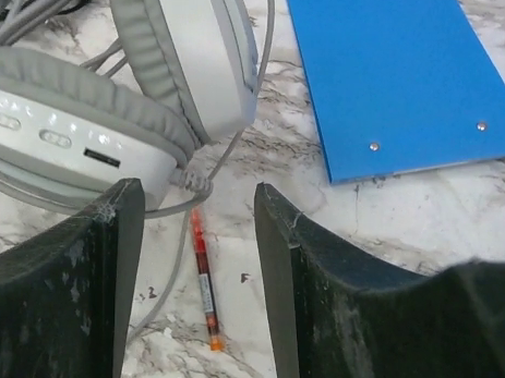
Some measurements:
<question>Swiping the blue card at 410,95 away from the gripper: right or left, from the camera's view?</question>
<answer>right</answer>
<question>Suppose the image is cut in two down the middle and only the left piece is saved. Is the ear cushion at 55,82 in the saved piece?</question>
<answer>yes</answer>
